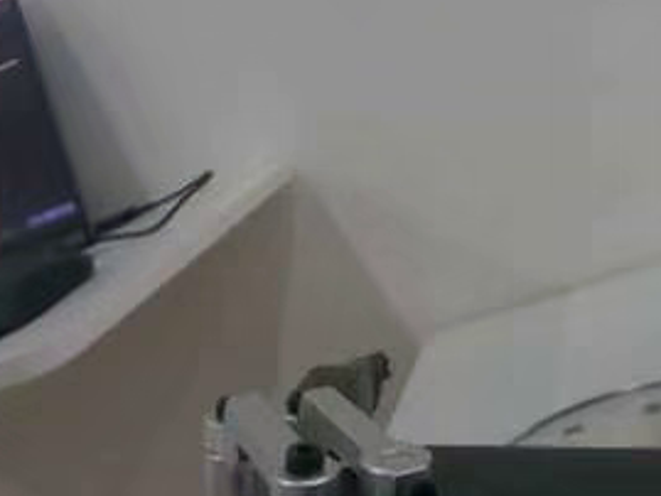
> i need the depth for the spot at (603,151)
Give it in centimeters. Digits only.
68.0
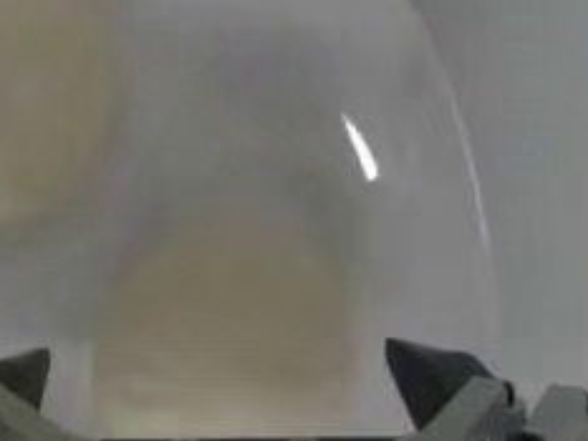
> i need the depth for the spot at (498,240)
Give it in centimeters. Digits only.
30.6
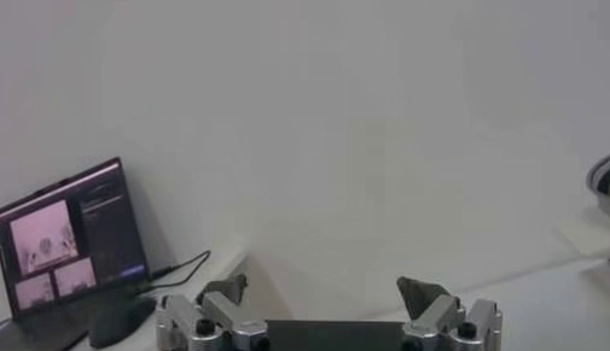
> i need the depth for the spot at (369,98)
Give it in centimeters. Digits only.
67.6
